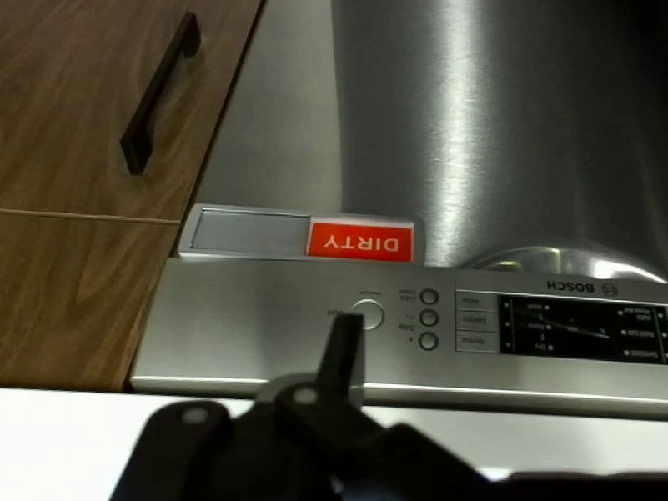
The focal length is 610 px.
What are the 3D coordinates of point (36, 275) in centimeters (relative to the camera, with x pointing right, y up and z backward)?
(-21.3, -1.9, -47.4)

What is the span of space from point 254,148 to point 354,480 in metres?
0.460

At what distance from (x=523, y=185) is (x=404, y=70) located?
19.1 centimetres

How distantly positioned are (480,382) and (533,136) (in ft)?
0.891

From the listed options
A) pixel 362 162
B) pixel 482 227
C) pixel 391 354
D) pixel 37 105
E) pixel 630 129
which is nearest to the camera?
pixel 391 354

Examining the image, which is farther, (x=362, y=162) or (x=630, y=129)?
(x=630, y=129)

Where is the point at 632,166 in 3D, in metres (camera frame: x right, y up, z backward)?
(0.266, 0.076, -0.522)

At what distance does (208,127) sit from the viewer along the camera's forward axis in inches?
23.22

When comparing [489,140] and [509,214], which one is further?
[489,140]

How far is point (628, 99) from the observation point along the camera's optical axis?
59.2cm

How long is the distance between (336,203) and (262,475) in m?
0.381

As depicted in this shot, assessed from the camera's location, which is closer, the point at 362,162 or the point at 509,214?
the point at 509,214

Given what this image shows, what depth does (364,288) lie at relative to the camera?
420 mm

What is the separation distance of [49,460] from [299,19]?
0.500 meters

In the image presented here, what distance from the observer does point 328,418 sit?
108 millimetres

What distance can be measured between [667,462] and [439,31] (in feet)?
1.647

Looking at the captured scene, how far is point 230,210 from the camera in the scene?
47.6cm

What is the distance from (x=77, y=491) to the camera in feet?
1.165

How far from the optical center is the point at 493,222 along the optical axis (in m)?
0.473

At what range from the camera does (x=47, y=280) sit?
47.1 centimetres

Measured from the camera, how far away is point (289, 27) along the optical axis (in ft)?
2.197

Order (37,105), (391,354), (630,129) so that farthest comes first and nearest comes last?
(37,105) > (630,129) > (391,354)

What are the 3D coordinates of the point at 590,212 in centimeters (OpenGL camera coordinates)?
(20.9, 3.2, -48.1)
